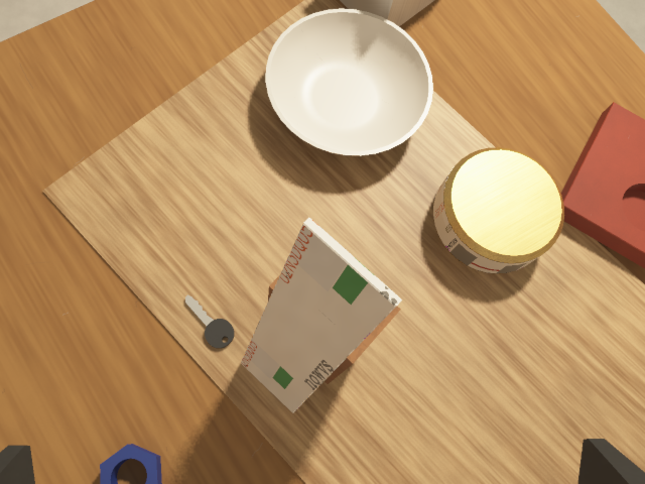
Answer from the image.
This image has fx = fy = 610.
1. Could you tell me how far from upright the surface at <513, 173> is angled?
90°
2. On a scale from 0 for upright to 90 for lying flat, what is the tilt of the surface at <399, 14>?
0°
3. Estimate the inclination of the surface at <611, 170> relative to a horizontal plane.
0°
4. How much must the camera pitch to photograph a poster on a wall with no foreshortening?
71°
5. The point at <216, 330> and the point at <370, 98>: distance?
21 centimetres
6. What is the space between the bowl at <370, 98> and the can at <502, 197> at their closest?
4 centimetres
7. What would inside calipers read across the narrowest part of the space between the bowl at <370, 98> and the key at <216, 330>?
13 centimetres
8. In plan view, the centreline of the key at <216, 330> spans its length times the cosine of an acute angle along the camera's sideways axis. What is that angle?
56°
